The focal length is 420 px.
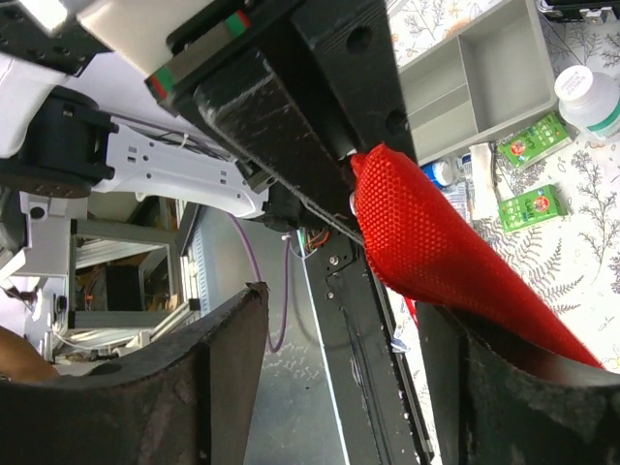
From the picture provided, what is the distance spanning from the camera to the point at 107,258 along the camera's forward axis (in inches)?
106.41

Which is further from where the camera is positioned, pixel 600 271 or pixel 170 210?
pixel 170 210

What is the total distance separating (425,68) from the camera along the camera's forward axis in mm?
532

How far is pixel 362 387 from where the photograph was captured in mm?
571

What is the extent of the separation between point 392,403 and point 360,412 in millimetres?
60

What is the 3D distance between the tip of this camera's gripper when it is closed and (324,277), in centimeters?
51.2

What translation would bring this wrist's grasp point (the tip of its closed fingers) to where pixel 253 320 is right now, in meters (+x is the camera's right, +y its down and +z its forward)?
(-0.028, 0.005, -0.026)

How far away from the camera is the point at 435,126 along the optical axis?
530 millimetres

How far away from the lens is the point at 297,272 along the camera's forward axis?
0.715m

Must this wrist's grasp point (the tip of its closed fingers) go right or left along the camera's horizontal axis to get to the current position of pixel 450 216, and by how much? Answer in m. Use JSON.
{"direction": "right", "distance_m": 0.023}

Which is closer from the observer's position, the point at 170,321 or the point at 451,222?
the point at 451,222

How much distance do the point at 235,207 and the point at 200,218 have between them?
1.773ft

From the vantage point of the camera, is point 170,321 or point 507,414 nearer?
point 507,414

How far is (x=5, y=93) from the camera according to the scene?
0.265 m

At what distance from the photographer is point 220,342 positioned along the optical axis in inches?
3.65

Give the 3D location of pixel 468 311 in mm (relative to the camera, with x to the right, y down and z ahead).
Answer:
(40, 20, 102)

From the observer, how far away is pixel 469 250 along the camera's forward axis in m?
0.100

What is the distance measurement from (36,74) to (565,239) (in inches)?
17.35

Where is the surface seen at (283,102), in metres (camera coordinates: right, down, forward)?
(-0.007, -0.035, 0.113)

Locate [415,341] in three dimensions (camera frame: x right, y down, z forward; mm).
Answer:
(131, 136, 511)

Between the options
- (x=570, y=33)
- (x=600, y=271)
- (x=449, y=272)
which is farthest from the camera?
(x=570, y=33)

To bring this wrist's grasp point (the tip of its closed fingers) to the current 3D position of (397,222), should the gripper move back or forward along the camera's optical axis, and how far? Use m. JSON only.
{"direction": "back", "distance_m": 0.048}

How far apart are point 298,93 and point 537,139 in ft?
1.219

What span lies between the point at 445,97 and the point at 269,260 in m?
0.433

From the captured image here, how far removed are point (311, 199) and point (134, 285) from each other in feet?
10.041

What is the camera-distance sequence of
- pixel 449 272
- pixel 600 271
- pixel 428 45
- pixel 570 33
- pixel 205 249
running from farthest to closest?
pixel 205 249 → pixel 428 45 → pixel 570 33 → pixel 600 271 → pixel 449 272

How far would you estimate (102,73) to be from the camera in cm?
72.4
